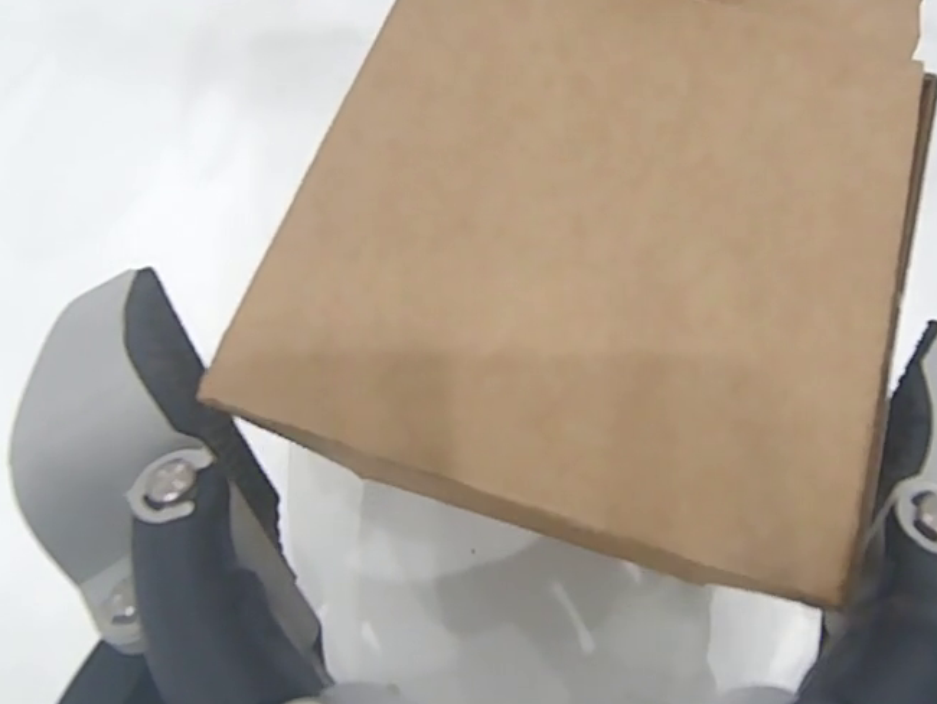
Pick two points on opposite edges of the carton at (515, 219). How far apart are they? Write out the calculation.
Physical span: about 8.2 cm
Endpoints: (306, 175), (898, 300)
Span in pixels = sqrt((898 - 306)^2 + (300 - 175)^2) = 605 px
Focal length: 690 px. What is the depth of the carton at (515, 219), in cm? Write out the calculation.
Depth = focal length * physical span / span in pixels = 690 * 8.2 / 605 = 9.4 cm
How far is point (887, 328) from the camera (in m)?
0.088
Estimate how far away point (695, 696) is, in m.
0.143
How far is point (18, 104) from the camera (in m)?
0.193
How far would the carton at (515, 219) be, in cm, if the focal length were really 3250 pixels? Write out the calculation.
Depth = focal length * physical span / span in pixels = 3250 * 8.2 / 605 = 44.0 cm
